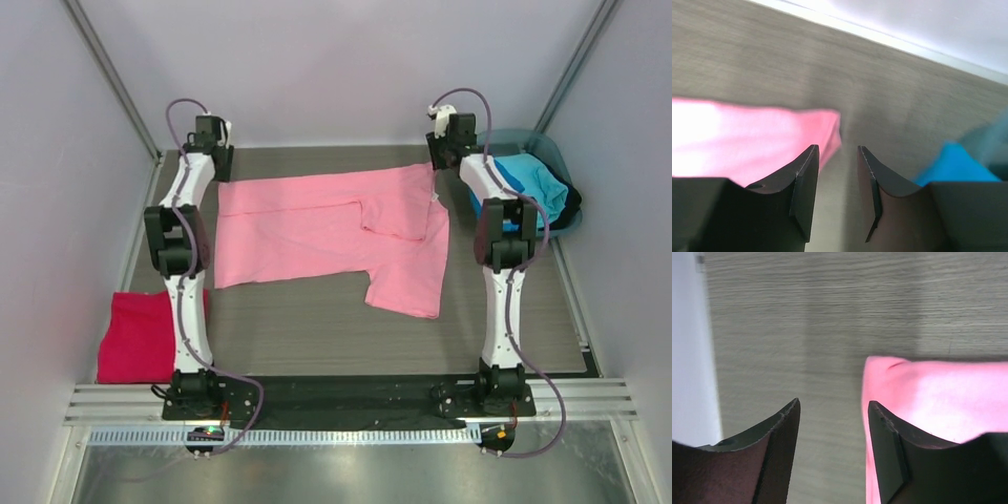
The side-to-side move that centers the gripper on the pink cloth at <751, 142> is 3.2 inches left.
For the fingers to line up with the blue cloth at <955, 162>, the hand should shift 2.6 inches right.
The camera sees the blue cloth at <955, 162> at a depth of 4.5 inches.
